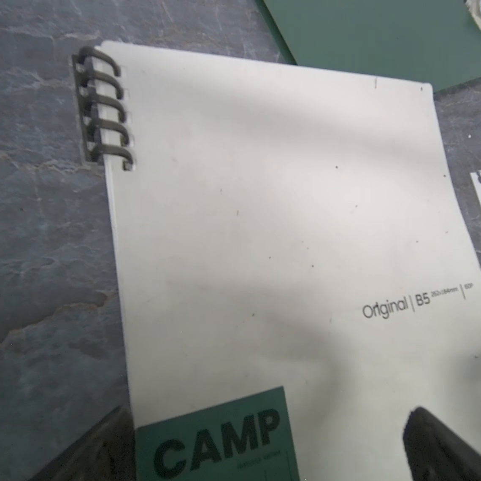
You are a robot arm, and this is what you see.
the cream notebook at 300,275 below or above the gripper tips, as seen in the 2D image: Above.
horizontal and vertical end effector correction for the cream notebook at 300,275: Right by 1.3 centimeters, then up by 2.1 centimeters.
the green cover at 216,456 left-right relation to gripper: Left.
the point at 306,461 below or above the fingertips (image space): Below.
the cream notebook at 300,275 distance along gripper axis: 5.2 centimeters.
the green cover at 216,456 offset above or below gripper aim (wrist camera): Down by 2.0 centimeters.
